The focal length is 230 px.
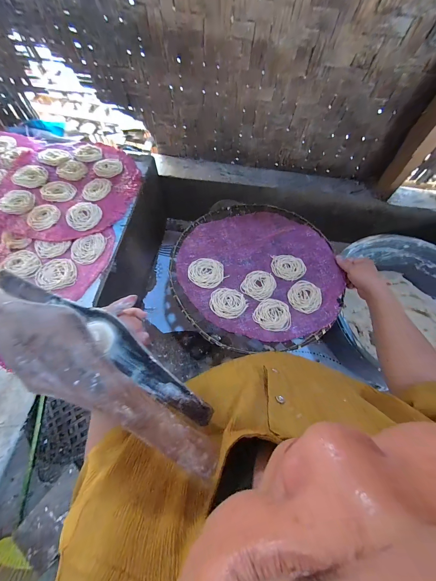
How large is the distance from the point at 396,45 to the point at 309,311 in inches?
24.76

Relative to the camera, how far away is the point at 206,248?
1.823 feet

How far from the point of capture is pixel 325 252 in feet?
1.788

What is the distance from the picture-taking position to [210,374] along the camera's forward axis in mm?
349

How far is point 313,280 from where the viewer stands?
51.4 centimetres

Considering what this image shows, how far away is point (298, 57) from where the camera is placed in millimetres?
559

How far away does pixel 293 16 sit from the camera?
19.60 inches

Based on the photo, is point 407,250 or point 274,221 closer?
point 274,221

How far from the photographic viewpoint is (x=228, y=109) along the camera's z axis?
695mm

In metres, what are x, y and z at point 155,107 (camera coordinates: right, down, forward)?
(-0.195, -0.575, 0.729)

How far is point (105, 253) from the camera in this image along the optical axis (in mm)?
499

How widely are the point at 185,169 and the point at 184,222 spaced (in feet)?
0.588

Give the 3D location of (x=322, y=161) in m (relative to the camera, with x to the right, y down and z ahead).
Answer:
(0.359, -0.444, 0.799)

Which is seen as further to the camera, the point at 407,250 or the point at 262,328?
the point at 407,250

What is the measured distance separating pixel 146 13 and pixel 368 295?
0.810 metres

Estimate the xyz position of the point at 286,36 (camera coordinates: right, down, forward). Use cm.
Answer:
(15.5, -57.7, 52.7)

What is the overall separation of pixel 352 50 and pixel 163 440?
831 mm

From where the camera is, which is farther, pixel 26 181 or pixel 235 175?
pixel 235 175

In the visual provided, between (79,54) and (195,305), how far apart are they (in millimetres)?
778

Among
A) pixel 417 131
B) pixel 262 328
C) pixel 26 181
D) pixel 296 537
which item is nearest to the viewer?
pixel 296 537

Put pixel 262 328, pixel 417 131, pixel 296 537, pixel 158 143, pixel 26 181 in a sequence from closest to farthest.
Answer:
pixel 296 537
pixel 262 328
pixel 26 181
pixel 417 131
pixel 158 143

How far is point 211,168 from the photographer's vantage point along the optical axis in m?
0.835

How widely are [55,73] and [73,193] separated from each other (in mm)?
833
